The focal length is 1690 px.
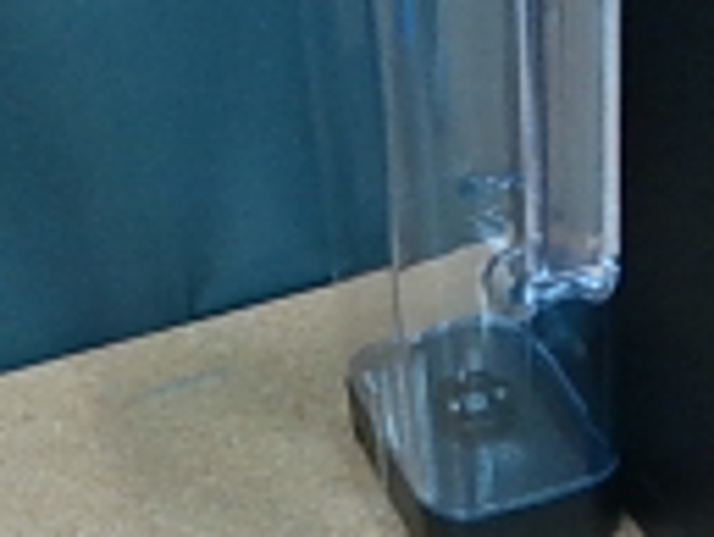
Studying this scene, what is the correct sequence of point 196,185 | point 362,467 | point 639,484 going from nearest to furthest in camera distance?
point 639,484, point 362,467, point 196,185

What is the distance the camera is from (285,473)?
67.7 centimetres

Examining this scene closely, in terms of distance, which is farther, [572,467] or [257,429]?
[257,429]

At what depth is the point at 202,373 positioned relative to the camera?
74.0 centimetres

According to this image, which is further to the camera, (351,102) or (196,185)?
(196,185)

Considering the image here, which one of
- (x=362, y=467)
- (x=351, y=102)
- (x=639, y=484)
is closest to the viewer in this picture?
(x=351, y=102)

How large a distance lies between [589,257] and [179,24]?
284mm

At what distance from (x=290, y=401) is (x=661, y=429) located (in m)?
0.188

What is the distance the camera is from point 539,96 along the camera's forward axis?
1.556ft

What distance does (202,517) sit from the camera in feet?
2.158

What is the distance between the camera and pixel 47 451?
70.3cm

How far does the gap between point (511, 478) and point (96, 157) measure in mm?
249

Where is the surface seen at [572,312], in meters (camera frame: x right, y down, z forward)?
(0.074, 0.015, 0.588)

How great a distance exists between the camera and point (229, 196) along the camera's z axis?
30.37 inches

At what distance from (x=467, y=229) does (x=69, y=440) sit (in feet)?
0.796

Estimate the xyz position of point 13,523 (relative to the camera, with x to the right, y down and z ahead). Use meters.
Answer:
(-0.137, 0.102, 0.666)

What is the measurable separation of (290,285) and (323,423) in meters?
0.115

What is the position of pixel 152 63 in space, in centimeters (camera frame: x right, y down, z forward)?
(-8.8, -8.8, 73.3)

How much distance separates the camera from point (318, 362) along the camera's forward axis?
2.429 feet

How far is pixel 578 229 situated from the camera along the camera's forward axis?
0.500m

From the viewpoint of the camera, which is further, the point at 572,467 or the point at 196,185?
the point at 196,185

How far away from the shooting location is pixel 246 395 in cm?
72.3

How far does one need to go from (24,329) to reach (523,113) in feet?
1.161
